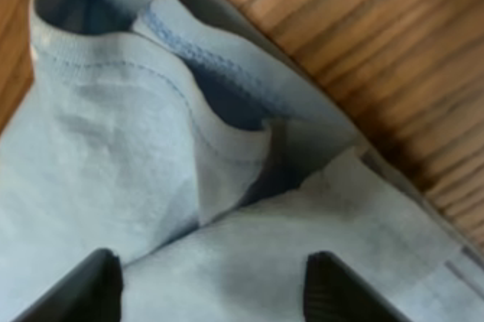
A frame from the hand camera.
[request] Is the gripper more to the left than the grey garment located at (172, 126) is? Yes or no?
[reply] No
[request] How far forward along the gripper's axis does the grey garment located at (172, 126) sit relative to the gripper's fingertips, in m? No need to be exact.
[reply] 0.04 m
